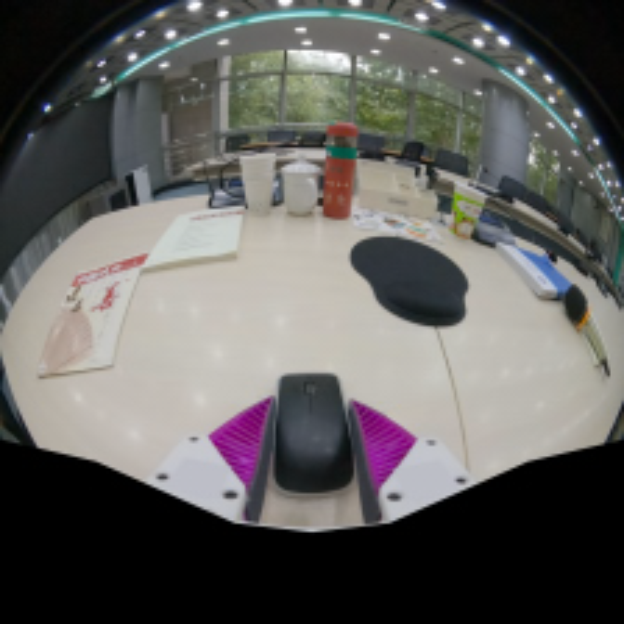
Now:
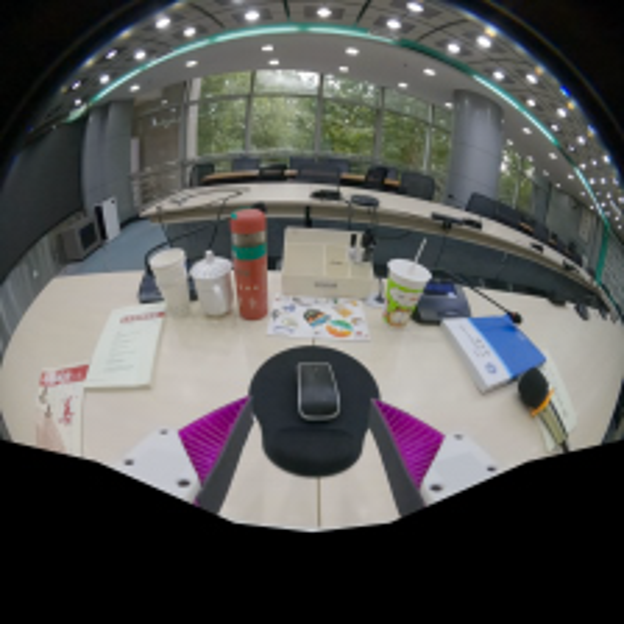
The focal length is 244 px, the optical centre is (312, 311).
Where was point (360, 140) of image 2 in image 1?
[391, 123]
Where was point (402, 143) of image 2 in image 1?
[433, 127]
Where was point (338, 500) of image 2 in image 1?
[459, 349]
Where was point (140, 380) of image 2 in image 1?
[225, 250]
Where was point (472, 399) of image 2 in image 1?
[531, 301]
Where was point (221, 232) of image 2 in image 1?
hidden
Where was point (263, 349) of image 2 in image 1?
[354, 235]
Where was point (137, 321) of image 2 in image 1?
[212, 218]
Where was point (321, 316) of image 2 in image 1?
[399, 222]
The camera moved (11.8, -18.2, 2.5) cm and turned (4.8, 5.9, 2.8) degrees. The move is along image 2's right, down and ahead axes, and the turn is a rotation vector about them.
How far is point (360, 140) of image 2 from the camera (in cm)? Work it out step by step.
In image 1: (391, 123)
Lens distortion: too large to triangulate
Depth by eye ≈ 413.6 cm
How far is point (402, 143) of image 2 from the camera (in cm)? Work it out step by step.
In image 1: (433, 127)
Lens distortion: too large to triangulate
Depth by eye ≈ 414.2 cm
